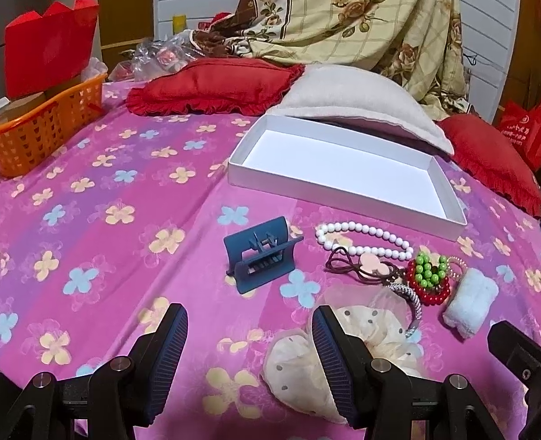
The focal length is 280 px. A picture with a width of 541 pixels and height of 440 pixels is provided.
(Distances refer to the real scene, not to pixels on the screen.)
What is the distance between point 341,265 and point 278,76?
1.647ft

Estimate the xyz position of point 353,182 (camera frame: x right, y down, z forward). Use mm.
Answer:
(127, -59, 412)

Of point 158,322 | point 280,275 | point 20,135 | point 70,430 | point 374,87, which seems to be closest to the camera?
point 70,430

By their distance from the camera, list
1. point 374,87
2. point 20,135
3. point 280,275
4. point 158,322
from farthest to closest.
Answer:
point 374,87 > point 20,135 > point 280,275 > point 158,322

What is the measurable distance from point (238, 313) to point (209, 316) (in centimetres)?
2.5

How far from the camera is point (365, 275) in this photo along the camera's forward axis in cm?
26.9

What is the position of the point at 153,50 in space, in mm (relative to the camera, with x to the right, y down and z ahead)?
(-398, -621, 803)

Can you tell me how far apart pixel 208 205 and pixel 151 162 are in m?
0.151

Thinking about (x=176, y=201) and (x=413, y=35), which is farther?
(x=413, y=35)

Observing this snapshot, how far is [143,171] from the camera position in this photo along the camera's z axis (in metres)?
0.384

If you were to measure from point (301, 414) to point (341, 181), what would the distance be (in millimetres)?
321

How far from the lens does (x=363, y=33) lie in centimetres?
84.1

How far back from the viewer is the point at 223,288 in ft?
0.810

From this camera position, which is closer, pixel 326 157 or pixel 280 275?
pixel 280 275

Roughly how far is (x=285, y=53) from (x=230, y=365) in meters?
0.983

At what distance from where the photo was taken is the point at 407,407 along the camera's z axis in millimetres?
55

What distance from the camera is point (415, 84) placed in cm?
95.7

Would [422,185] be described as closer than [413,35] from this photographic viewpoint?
Yes

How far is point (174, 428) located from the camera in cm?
14.7

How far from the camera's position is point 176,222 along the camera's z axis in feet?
0.998

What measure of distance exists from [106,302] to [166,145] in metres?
0.312

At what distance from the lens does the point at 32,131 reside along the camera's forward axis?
13.17 inches

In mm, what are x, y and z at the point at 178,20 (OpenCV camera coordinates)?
(-393, -935, 991)
